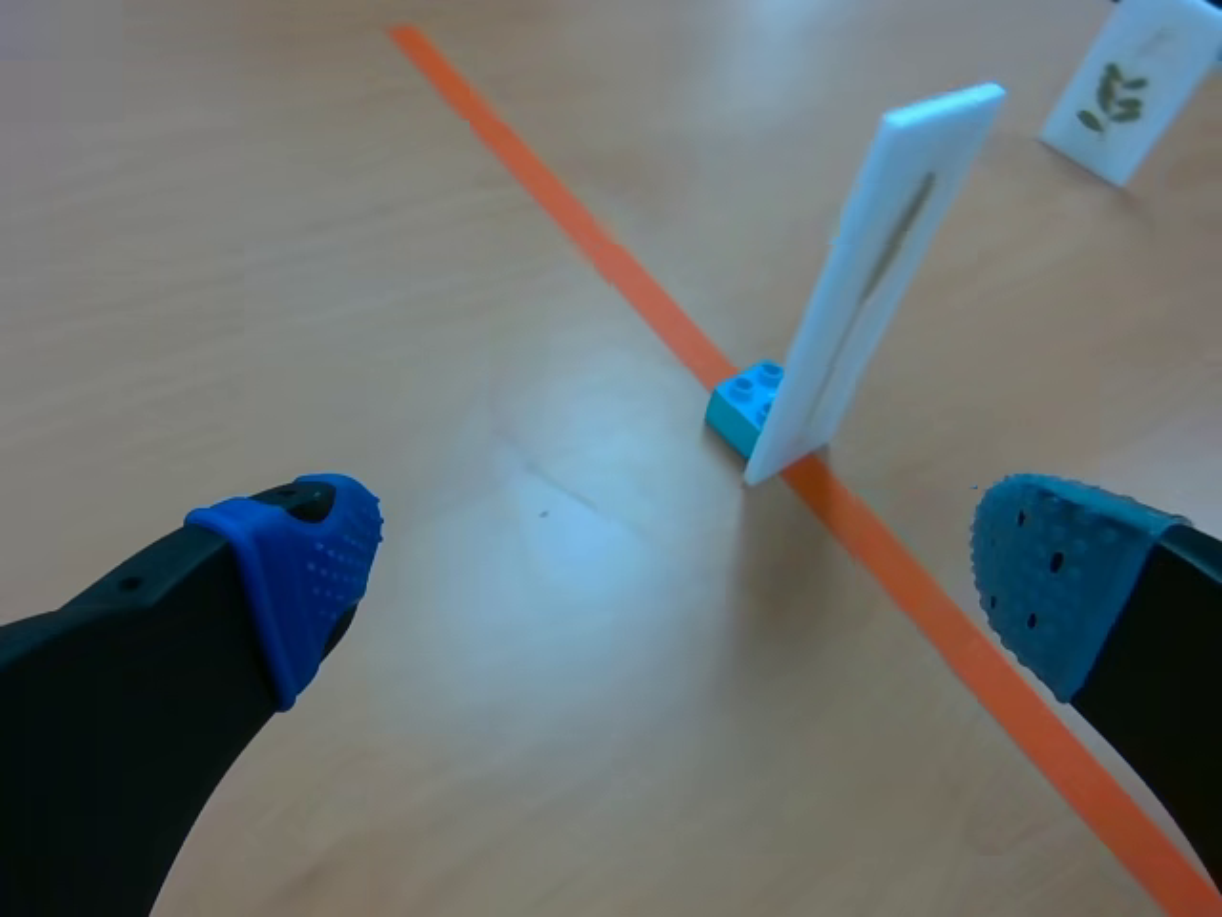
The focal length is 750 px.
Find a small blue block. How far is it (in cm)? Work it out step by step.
Position in the image: (745, 405)
Opposite edges: (725, 441), (756, 363)
Apparent size = sqrt((756 - 725)**2 + (441 - 363)**2) = 84 px
Actual size ~ 3.5 cm
Distance = focal length * actual size / apparent size = 750 * 3.5 / 84 = 31.2 cm
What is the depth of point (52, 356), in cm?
28.5
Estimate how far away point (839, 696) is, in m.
0.247
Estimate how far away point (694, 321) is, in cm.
34.1
